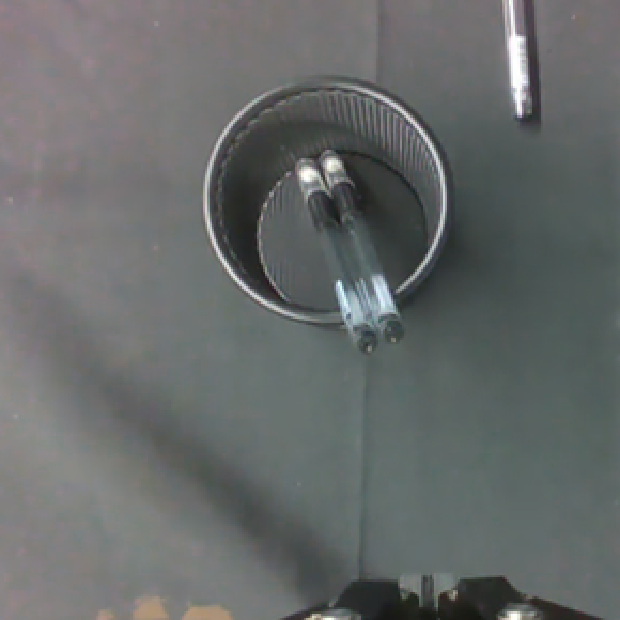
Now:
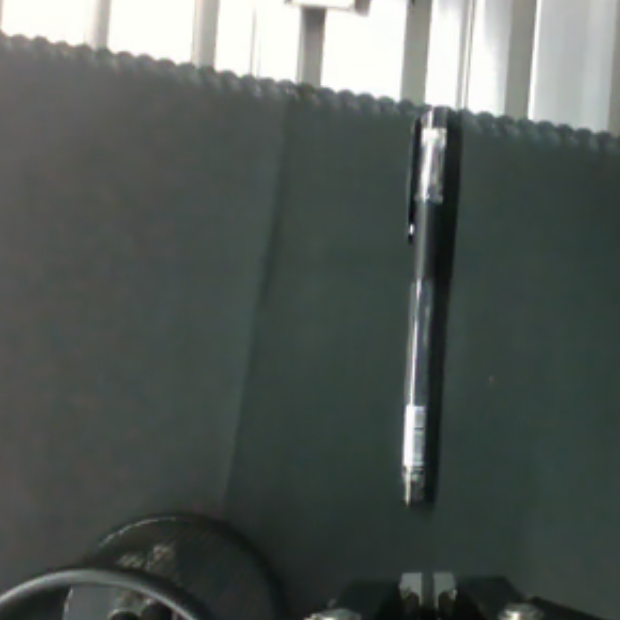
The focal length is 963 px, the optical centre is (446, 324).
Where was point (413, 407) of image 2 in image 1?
[515, 38]
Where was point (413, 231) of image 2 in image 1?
out of view
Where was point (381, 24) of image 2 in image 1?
out of view
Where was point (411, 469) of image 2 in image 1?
[520, 87]
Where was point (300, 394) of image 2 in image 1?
[422, 46]
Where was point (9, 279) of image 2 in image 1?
out of view
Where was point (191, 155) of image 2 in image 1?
out of view
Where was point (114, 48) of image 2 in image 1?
out of view
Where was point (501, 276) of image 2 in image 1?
out of view
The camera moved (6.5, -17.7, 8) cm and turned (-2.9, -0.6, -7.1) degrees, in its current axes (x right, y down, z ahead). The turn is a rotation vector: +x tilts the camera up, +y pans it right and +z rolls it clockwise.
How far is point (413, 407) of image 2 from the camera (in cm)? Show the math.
Same point in image 1: (515, 38)
Lens distortion: small
Corrected for the turn = (515, 38) rotated by (2.9, 0.6, 7.1) degrees = (565, -4)
Shift in y = -4 - 407 = -411 px
Pixels from centre = -4 - 324 = -328 px
Depth = (focal length × move down - pixels from centre × move ahead) / shift = (963 × (-17.7) - (-328) × 8) / (-411) = (-17045.1 - (-2624)) / (-411) = -14421.1 / (-411) = 35.1 cm
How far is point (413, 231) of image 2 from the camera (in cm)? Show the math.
Same point in image 1: out of view, so can't triangulate
Depth by eye ≈ 36.4 cm
